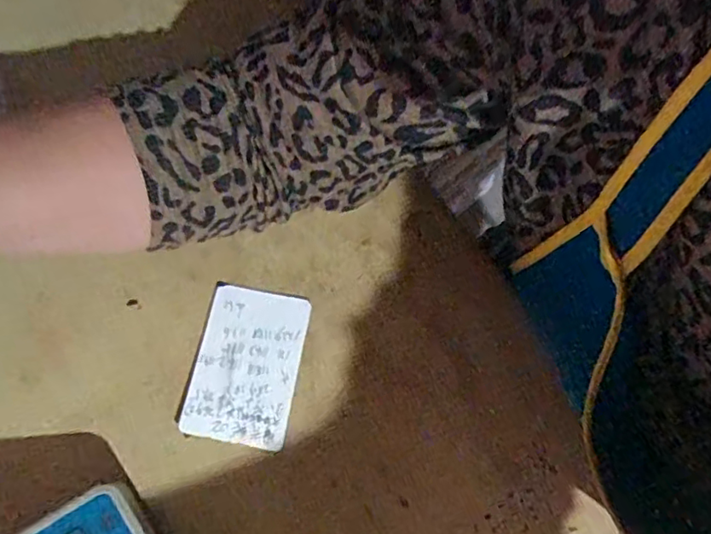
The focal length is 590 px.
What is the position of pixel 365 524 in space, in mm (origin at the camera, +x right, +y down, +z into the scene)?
(6, 145, 331)

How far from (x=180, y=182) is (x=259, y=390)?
130mm

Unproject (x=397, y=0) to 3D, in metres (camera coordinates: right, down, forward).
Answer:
(0.018, -0.115, 0.253)

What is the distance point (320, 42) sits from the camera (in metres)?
0.272

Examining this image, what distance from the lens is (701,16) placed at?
0.199 meters

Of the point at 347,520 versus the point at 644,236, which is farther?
the point at 347,520

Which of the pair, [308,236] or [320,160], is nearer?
[320,160]

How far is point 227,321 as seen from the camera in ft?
1.167

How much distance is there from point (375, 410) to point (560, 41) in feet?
0.729

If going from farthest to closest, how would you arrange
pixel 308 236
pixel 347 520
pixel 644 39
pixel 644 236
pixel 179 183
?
1. pixel 308 236
2. pixel 347 520
3. pixel 179 183
4. pixel 644 236
5. pixel 644 39

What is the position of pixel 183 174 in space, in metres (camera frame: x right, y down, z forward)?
(-0.085, -0.046, 0.290)

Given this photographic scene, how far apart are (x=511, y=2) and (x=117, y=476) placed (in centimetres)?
30.7

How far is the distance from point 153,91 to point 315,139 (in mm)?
82

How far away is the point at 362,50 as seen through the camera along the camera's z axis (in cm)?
26.6

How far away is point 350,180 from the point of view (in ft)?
1.051

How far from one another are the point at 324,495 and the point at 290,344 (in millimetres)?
88

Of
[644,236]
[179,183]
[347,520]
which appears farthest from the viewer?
[347,520]

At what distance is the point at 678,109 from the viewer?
8.57 inches

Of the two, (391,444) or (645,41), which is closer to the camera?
(645,41)

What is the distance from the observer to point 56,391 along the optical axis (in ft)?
1.111

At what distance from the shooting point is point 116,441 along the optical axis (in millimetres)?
331

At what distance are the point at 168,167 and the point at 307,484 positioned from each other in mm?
190

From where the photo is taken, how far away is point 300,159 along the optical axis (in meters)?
0.302
